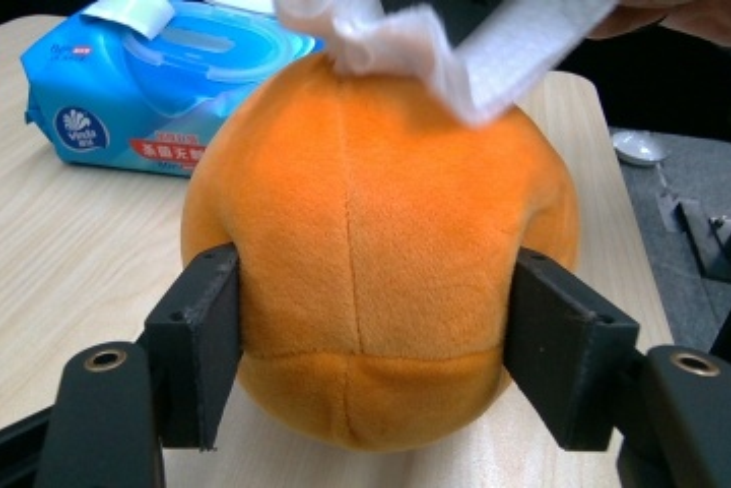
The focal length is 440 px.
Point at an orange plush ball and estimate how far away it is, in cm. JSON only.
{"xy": [378, 204], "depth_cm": 7.8}
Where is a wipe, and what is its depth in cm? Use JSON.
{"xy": [476, 76], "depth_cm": 10.3}
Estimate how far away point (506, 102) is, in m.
0.105
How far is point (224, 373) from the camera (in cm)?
7.9
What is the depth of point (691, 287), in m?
1.058
